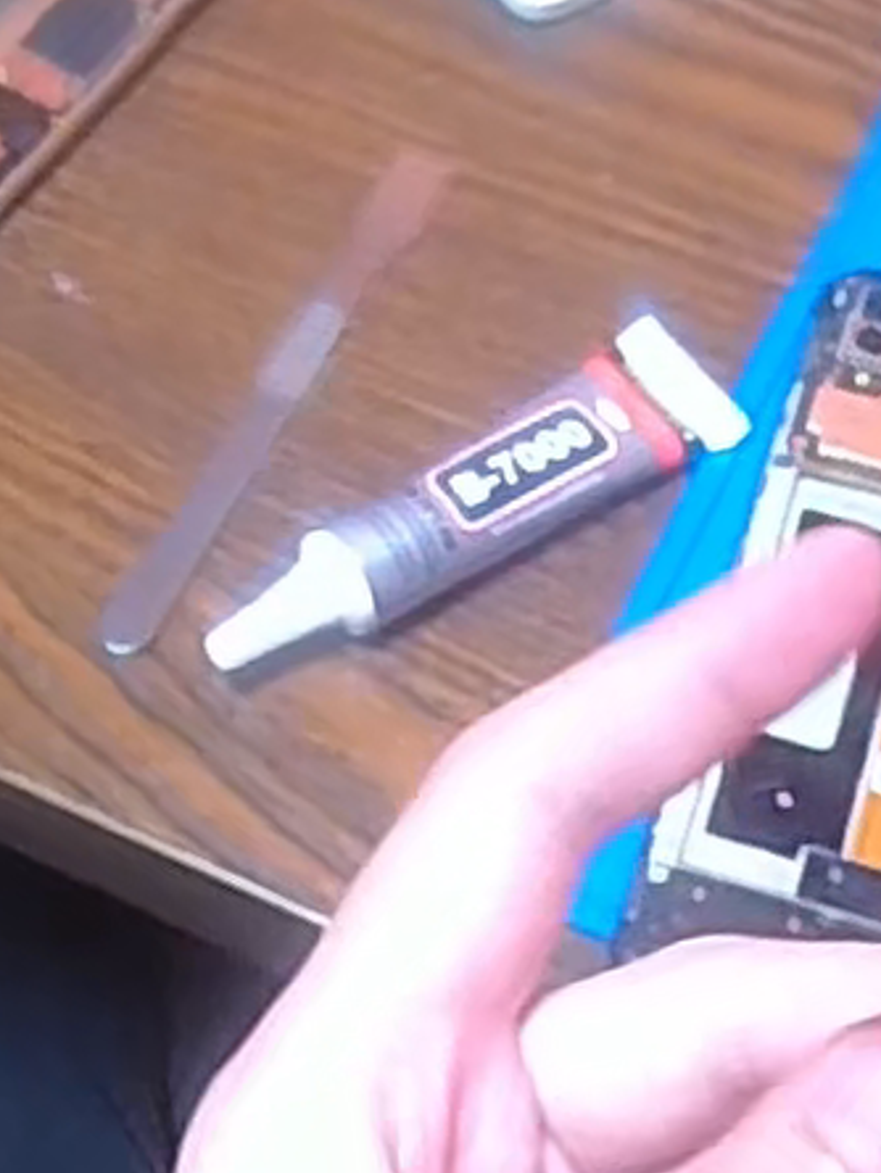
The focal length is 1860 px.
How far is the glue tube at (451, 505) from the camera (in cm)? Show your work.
Opposite edges: (223, 677), (701, 365)
Physical size ≈ 10.0 cm
Size in the image = √((701 - 223)² + (677 - 365)²) = 571 px
Depth = focal length × physical size / size in the image = 1860 × 10.0 / 571 = 32.6 cm
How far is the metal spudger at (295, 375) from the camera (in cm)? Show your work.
Opposite edges: (434, 154), (109, 658)
Physical size ≈ 11.1 cm
Size in the image = √((434 - 109)² + (658 - 154)²) = 600 px
Depth = focal length × physical size / size in the image = 1860 × 11.1 / 600 = 34.4 cm
